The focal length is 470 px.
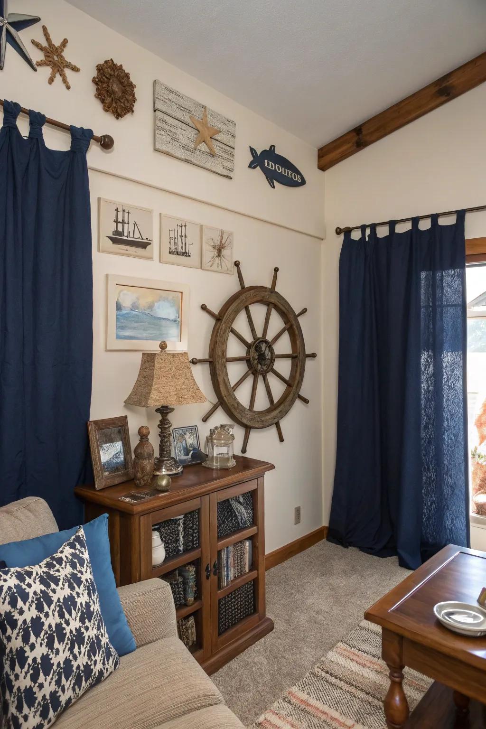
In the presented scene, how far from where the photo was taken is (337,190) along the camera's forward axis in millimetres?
3557

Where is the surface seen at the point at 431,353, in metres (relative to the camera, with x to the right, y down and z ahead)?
(1.21, -0.07, 3.00)

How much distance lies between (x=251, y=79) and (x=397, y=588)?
2.66 meters

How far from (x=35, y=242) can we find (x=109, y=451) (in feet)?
3.00

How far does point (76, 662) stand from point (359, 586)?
2.03 metres

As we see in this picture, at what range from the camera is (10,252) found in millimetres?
1785

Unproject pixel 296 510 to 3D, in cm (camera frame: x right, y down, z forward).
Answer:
(38, 104, 331)

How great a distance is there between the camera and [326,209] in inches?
142

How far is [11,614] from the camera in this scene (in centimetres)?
109

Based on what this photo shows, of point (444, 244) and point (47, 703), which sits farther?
point (444, 244)

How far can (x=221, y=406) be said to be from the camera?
273 centimetres

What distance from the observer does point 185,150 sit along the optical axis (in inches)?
98.4

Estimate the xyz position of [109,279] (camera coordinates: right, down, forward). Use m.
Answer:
(-0.62, -0.40, 2.19)

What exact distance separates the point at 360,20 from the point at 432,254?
1.37m

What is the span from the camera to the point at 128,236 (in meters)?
2.27

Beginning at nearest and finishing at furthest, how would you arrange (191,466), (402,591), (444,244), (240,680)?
1. (402,591)
2. (240,680)
3. (191,466)
4. (444,244)

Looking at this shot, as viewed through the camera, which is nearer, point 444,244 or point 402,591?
point 402,591

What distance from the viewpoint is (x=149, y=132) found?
2342 mm

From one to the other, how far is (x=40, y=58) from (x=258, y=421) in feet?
6.90

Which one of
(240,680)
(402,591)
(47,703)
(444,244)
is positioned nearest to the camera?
(47,703)

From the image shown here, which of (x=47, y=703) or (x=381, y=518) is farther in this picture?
(x=381, y=518)

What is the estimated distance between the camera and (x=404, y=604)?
1.58 m

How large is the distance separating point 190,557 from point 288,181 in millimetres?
2489
